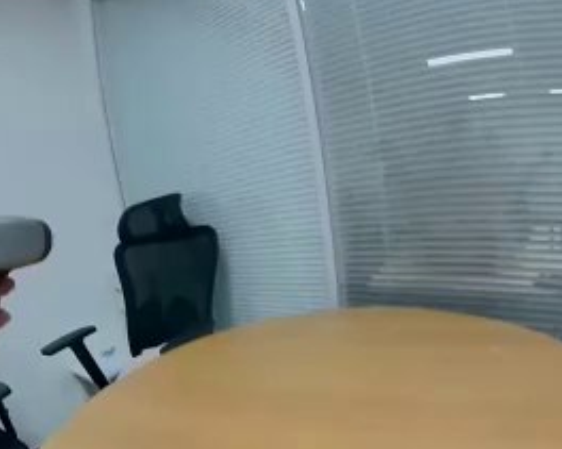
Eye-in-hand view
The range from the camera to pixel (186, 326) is 1.185 meters.
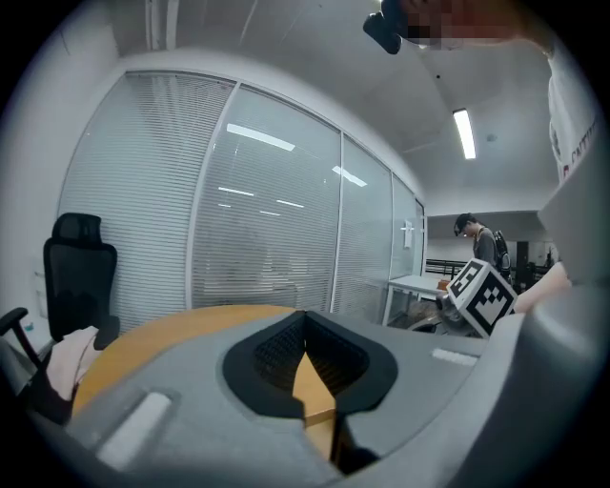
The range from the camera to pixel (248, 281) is 0.890 meters.
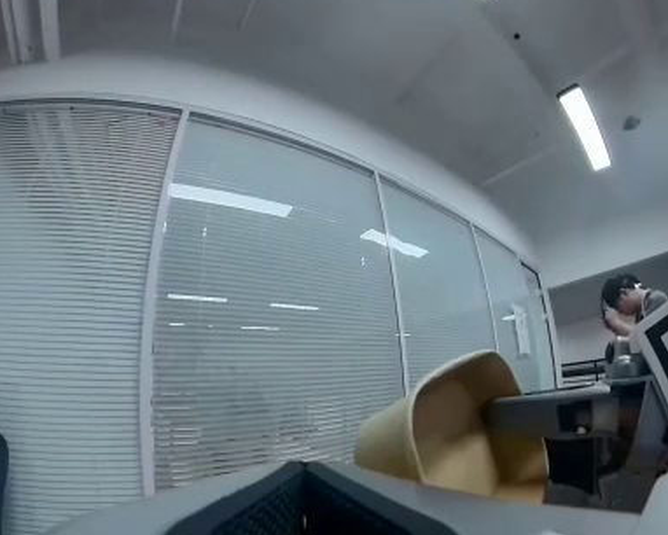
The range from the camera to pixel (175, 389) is 0.683 meters.
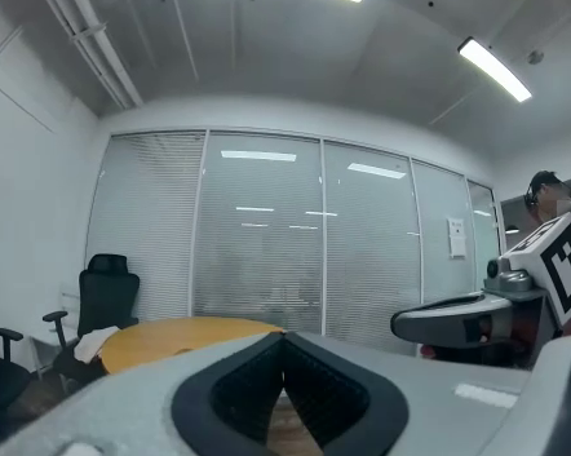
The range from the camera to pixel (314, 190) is 1.782 meters.
